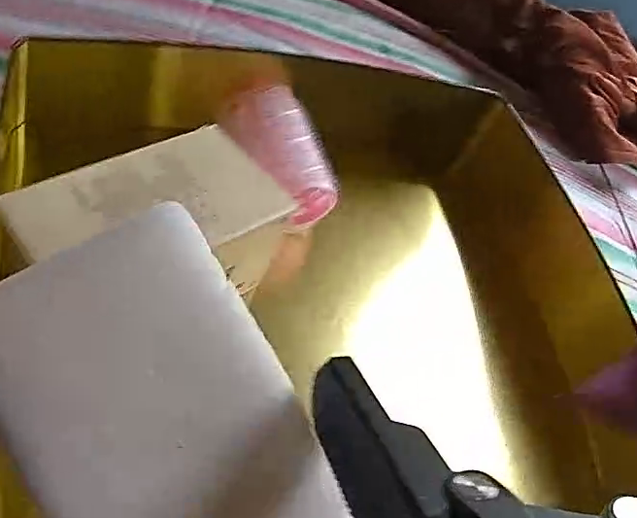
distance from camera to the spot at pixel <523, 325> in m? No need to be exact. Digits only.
0.31
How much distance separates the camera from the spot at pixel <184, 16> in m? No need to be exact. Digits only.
0.37
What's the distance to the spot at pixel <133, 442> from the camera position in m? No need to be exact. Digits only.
0.10
